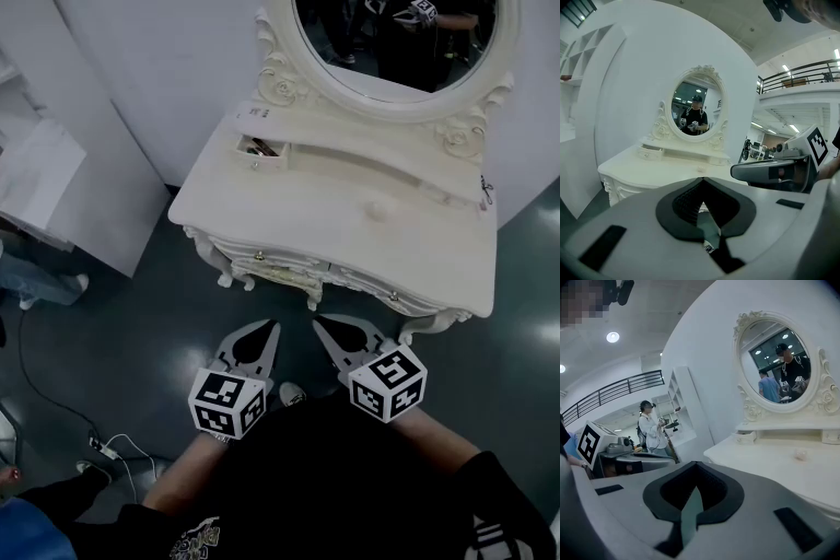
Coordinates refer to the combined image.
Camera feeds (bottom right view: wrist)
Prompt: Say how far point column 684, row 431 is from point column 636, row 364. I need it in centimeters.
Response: 432.2 centimeters

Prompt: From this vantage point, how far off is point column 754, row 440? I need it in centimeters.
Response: 49.6 centimeters

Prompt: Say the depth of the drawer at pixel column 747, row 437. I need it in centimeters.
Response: 48.7 centimeters

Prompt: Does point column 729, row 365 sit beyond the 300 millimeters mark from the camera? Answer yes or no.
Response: Yes

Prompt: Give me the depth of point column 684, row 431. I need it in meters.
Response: 1.868 meters

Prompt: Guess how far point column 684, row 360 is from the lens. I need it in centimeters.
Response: 129.1 centimeters

